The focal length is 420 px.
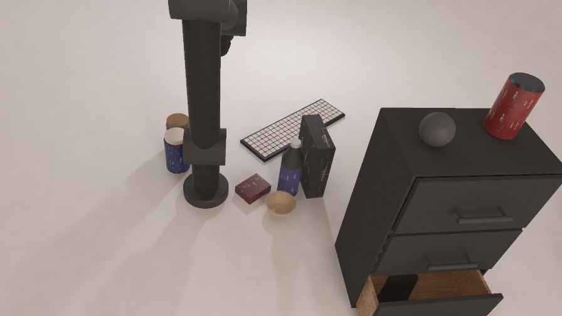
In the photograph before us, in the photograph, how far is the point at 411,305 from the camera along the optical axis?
0.93 meters

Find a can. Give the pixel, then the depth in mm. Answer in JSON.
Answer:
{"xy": [513, 105], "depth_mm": 791}

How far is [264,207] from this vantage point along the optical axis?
4.226ft

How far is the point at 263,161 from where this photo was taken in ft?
4.69

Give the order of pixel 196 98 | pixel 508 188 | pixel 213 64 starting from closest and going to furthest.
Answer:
pixel 508 188, pixel 213 64, pixel 196 98

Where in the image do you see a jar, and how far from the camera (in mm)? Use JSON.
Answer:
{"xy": [174, 150], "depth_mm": 1273}

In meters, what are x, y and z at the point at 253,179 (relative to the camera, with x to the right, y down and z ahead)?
(-0.086, 0.067, 1.330)

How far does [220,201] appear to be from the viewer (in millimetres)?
1262

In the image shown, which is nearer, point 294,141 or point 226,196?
point 294,141

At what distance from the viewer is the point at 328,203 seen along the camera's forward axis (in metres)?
1.33

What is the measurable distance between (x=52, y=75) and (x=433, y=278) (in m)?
1.56

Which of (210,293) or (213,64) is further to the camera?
(210,293)

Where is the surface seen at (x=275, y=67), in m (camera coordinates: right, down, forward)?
(-0.024, -0.407, 1.886)

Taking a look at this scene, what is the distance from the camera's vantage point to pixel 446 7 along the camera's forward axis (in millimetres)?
2620

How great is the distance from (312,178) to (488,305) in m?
0.56

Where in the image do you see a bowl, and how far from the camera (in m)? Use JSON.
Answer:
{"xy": [280, 203], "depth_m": 1.301}

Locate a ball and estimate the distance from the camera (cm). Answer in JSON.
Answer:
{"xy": [437, 129], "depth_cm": 76.2}

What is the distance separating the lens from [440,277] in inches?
45.77

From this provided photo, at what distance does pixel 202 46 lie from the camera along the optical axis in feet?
2.87

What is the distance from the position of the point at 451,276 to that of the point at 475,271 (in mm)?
116

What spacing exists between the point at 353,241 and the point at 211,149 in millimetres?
442
